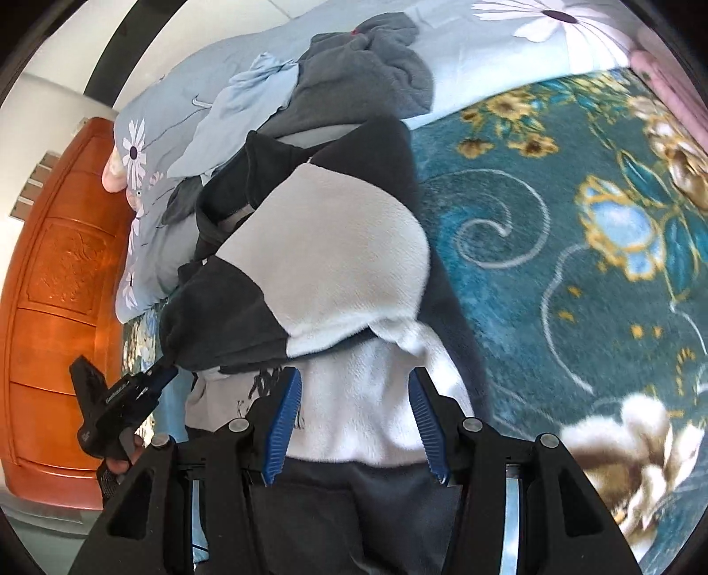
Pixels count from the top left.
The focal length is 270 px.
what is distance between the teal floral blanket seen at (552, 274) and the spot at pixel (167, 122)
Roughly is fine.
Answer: 0.92 m
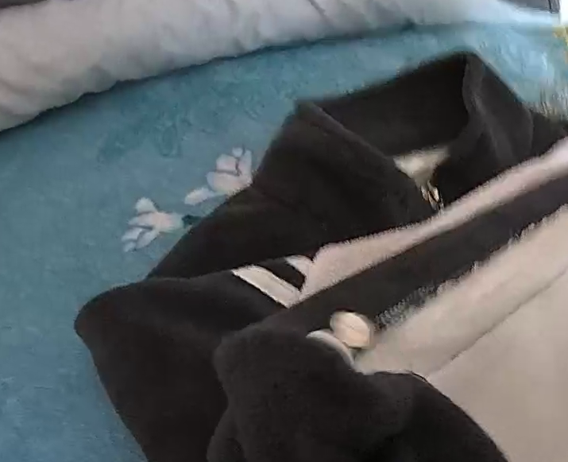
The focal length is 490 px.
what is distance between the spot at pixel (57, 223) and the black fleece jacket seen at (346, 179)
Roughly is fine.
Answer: 0.15 m
